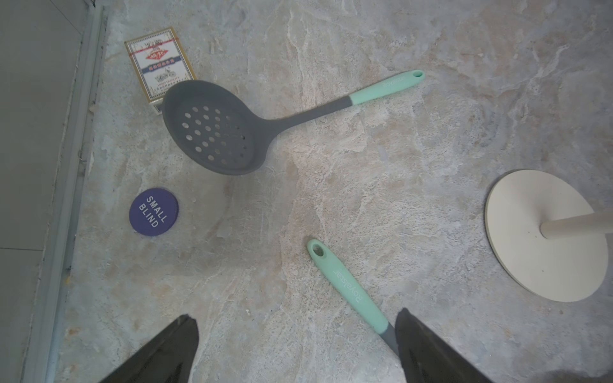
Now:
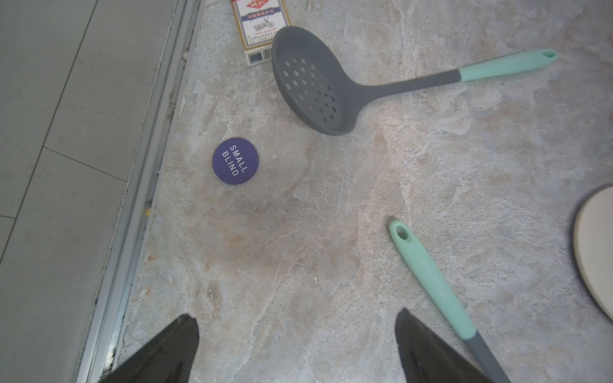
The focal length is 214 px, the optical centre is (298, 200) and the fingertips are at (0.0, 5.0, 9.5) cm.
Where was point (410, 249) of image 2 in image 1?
[326, 264]
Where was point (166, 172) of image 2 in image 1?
[80, 237]
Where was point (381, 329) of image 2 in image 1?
[312, 343]
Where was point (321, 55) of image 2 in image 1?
[223, 99]
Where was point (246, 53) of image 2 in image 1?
[151, 104]
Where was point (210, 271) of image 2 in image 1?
[140, 329]
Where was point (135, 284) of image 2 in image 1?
[57, 364]
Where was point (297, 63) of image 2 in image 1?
[199, 111]
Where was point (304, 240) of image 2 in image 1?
[232, 276]
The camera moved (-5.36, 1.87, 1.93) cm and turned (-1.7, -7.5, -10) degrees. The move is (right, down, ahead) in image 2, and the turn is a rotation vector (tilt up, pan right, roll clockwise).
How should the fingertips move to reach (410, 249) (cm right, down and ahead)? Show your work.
In image 1: (326, 264)
Lens distortion: small
With the camera's turn undone = (326, 264) rotated by (1.7, 7.5, 10) degrees = (343, 265)
Shift in x = 343 - 410 = -67 px
Pixels from centre = 343 - 298 = 45 px
Depth = (focal length * move right - pixels from centre * move ahead) / shift = (214 * (-5.36) - 45 * 1.93) / (-67) = (-1147.04 - 86.85) / (-67) = -1233.89 / (-67) = 18.4 cm
Right of the camera ≈ 9.6 cm
Down from the camera ≈ 3.9 cm
Offset = (right, down, depth) - fingertips = (9.6, 3.9, 18.4) - (0.0, 5.0, 9.5) = (9.6, -1.1, 8.9) cm
Between the fingers? no
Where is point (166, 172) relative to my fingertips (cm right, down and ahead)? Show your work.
In image 1: (80, 237)
Lens distortion: small
With the camera's turn undone = (80, 237) rotated by (1.7, 7.5, 10) degrees = (129, 195)
Shift in x = 129 - 166 = -37 px
Pixels from centre = 129 - 298 = -169 px
Depth = (focal length * move right - pixels from centre * move ahead) / shift = (214 * (-5.36) - (-169) * 1.93) / (-37) = (-1147.04 - (-326.17)) / (-37) = -820.87 / (-37) = 22.2 cm
Right of the camera ≈ -13.6 cm
Down from the camera ≈ -2.7 cm
Offset = (right, down, depth) - fingertips = (-13.6, -2.7, 22.2) - (0.0, 5.0, 9.5) = (-13.6, -7.7, 12.7) cm
Between the fingers? no
